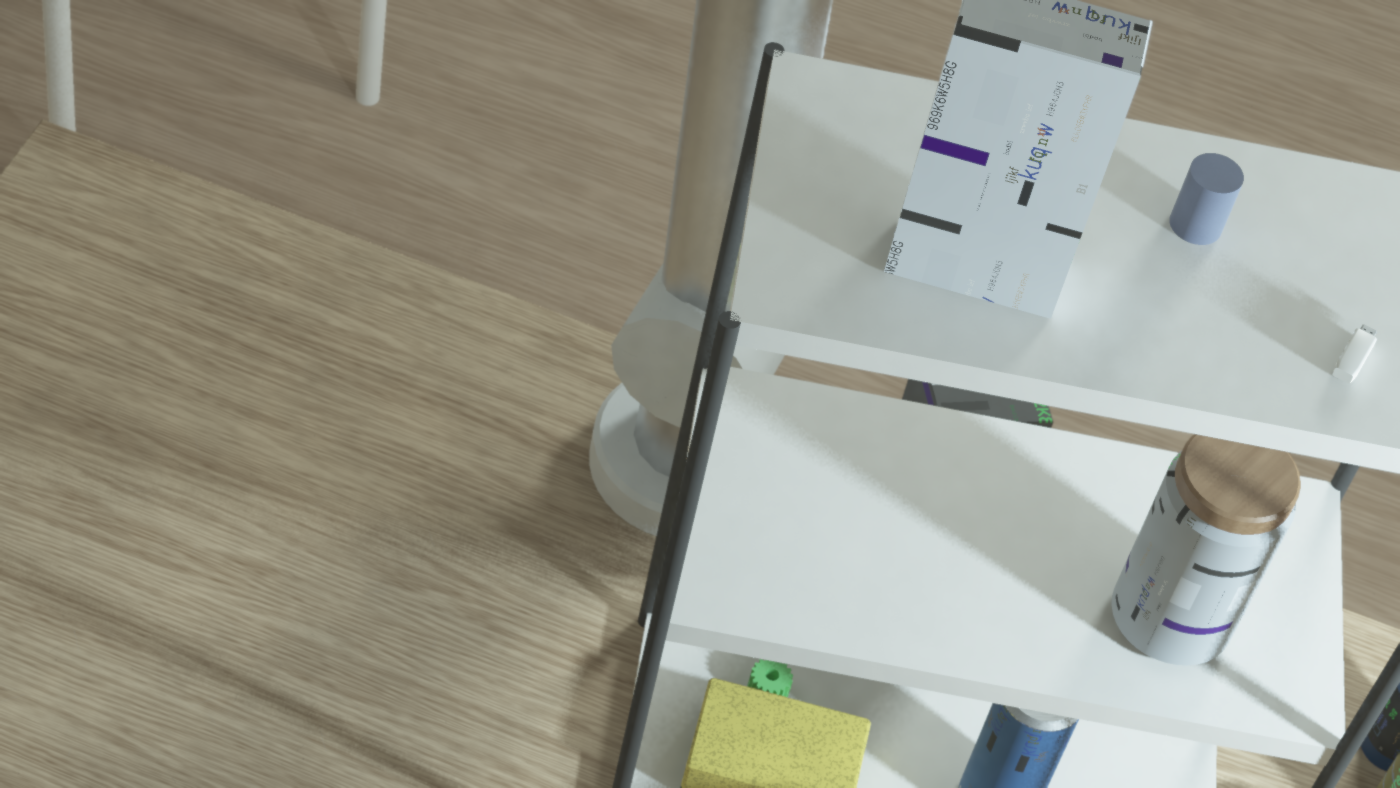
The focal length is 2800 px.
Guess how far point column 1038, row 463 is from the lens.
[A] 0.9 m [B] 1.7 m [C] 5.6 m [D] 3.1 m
B

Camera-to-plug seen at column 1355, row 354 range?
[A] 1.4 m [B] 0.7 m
A

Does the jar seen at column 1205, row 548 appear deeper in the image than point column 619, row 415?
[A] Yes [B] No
B

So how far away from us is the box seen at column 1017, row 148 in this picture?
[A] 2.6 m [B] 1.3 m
B

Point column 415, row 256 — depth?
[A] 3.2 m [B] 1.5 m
A

